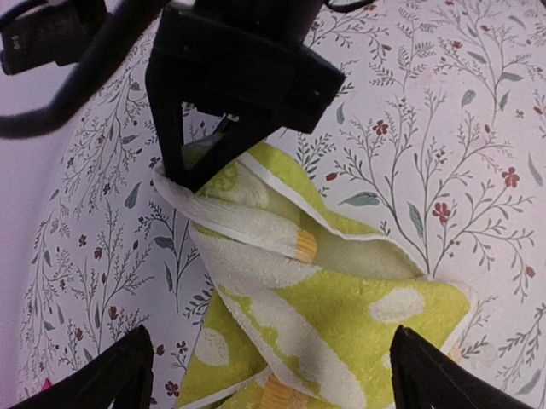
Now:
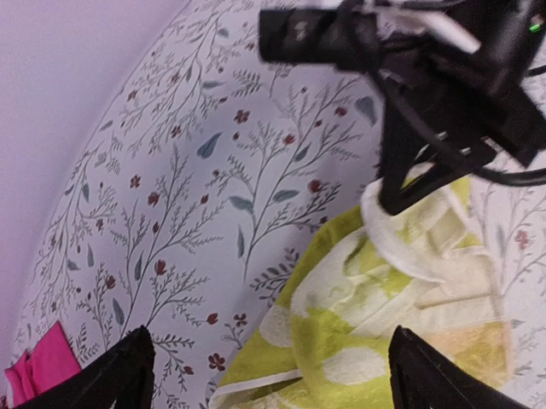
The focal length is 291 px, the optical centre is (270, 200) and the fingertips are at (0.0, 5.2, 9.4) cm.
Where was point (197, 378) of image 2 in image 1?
[161, 407]
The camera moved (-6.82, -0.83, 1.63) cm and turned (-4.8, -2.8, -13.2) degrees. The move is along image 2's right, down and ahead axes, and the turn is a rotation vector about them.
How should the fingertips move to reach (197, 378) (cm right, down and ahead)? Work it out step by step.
In image 1: (161, 407)
Lens distortion: too large to triangulate
Estimated depth ~ 22.1 cm
Right of the camera ~ -6.5 cm
Down from the camera ~ 15.9 cm
Offset = (right, down, depth) - fingertips = (-6.5, 15.9, 22.1) - (0.0, 5.2, 9.4) = (-6.5, 10.7, 12.7) cm
Is that point where the fingertips would close? no
